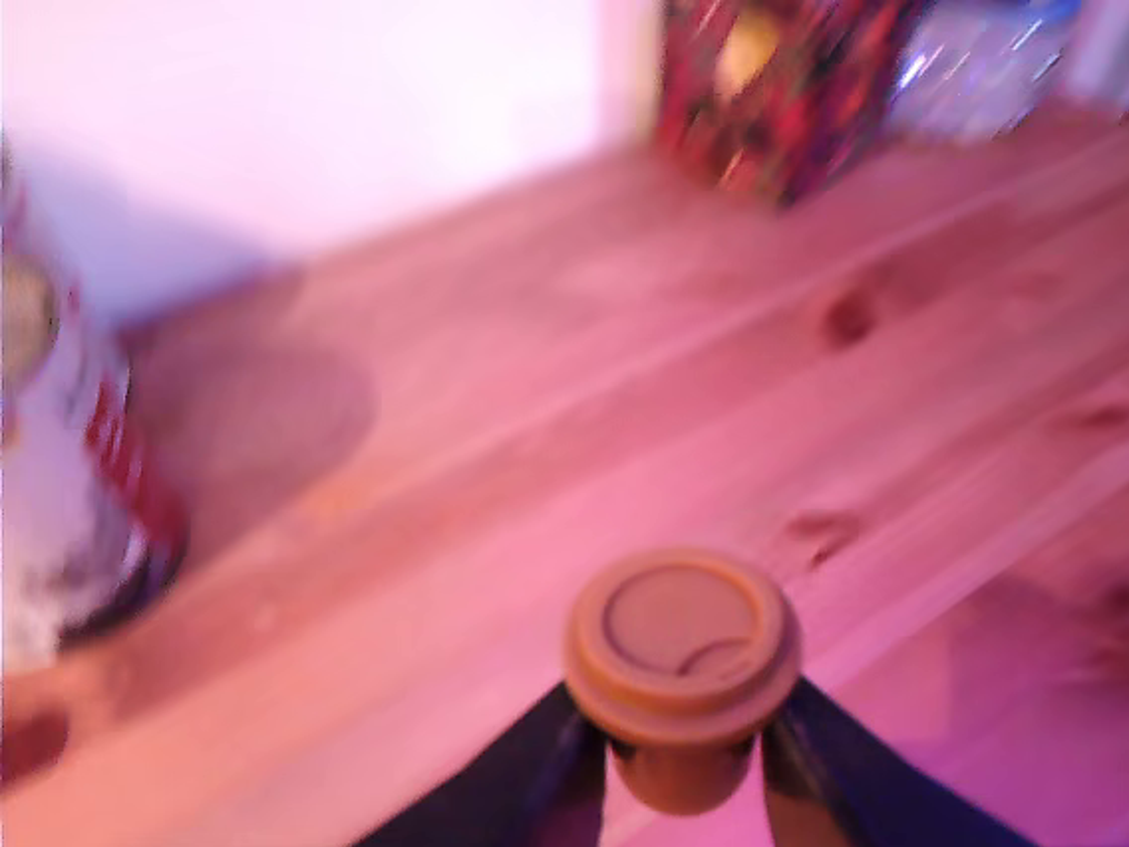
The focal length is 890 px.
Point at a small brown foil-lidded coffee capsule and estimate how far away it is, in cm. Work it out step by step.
Position in the image: (682, 641)
Edge pixels: (572, 617), (766, 723)
Span in the image = sqrt((766 - 572)^2 + (723 - 617)^2) = 221 px
Physical span: about 2.5 cm
Depth = focal length * physical span / span in the image = 890 * 2.5 / 221 = 10.1 cm
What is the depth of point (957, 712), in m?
0.332
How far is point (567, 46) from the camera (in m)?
0.523
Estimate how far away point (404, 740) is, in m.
0.325
